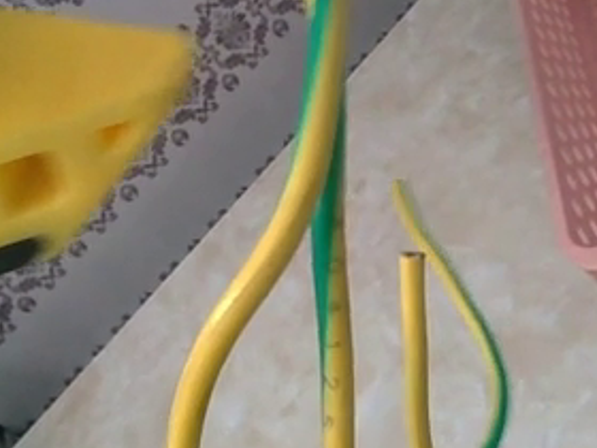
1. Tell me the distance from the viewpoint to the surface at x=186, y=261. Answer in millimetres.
~635 mm
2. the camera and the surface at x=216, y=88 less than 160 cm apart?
Yes
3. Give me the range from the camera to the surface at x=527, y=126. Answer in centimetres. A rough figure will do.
~48 cm
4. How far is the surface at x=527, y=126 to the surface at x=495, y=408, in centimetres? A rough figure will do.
~18 cm
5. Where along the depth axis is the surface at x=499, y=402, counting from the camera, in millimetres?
~369 mm
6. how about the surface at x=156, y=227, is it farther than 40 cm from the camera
Yes
